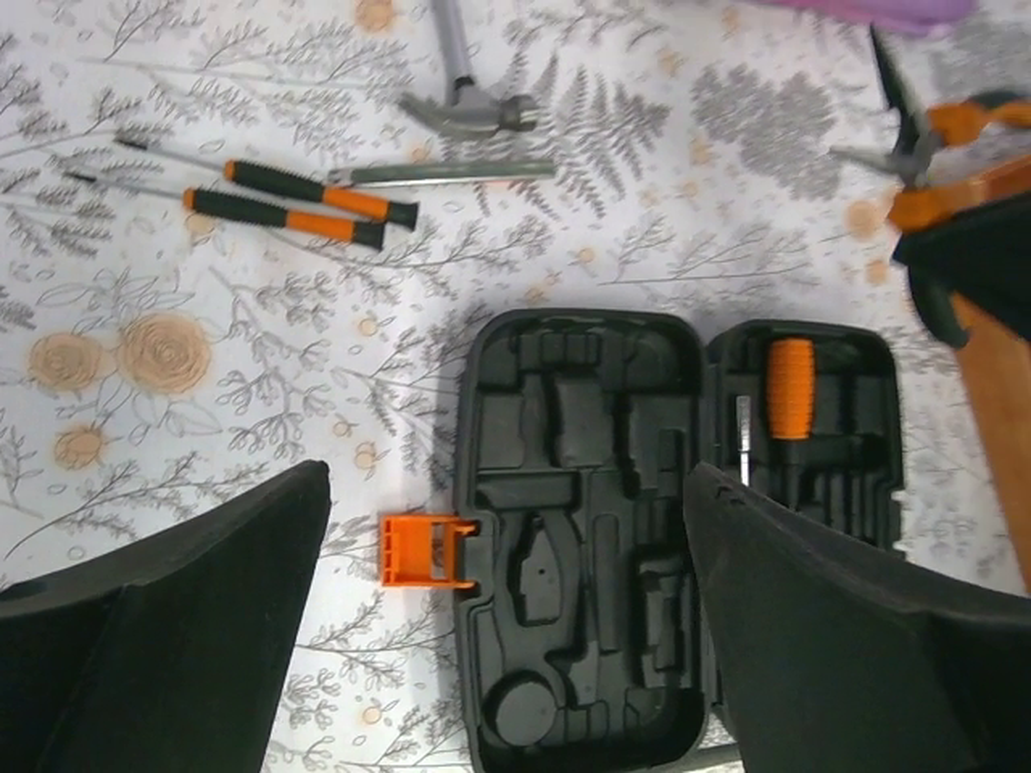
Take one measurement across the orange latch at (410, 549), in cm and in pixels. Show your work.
True size ≈ 3.9 cm
Edges: (380, 549), (455, 551)
Size in pixels = sqrt((455 - 380)^2 + (551 - 549)^2) = 75 px
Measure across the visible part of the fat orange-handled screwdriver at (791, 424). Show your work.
True size ≈ 2.5 cm
Edges: (769, 424), (811, 424)
Size in pixels = 811 - 769 = 42 px
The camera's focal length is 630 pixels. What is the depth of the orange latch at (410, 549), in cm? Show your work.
Depth = focal length * true size / size in pixels = 630 * 3.9 / 75 = 32.8 cm
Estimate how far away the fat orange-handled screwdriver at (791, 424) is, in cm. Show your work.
Depth = focal length * true size / size in pixels = 630 * 2.5 / 42 = 37.5 cm
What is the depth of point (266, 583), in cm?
11.2
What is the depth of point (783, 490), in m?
0.39
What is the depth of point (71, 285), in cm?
28.3
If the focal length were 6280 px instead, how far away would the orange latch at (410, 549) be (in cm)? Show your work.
Depth = focal length * true size / size in pixels = 6280 * 3.9 / 75 = 326.6 cm
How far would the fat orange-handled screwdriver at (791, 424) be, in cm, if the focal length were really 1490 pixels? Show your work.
Depth = focal length * true size / size in pixels = 1490 * 2.5 / 42 = 88.7 cm
